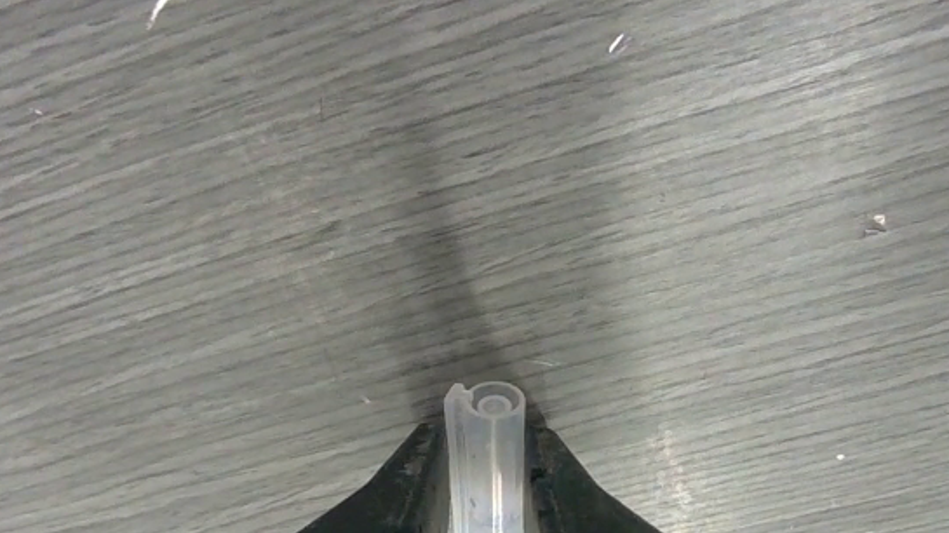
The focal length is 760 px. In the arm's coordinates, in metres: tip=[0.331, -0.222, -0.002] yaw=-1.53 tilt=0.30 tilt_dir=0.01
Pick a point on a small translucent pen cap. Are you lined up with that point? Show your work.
Small translucent pen cap: at (483, 410)
Going straight down, the gripper lands at: (484, 436)
Offset right in the picture ≈ -0.001 m
Offset up in the picture ≈ 0.008 m
Picture right, in the arm's axes = (cos(yaw), sin(yaw)) = (cos(-1.53), sin(-1.53)) = (0.041, -0.999)
Picture up, in the arm's axes = (-sin(yaw), cos(yaw)) = (0.999, 0.041)
Move = offset right * picture right + offset up * picture up = -0.001 * (0.041, -0.999) + 0.008 * (0.999, 0.041) = (0.008, 0.001) m
Goal = tip + move = (0.331, -0.222) + (0.008, 0.001) = (0.339, -0.221) m
Length of the move = sqrt(0.008^2 + 0.001^2) = 0.008 m
Lined up (within 0.02 m)? 0.008 < 0.02, so yes
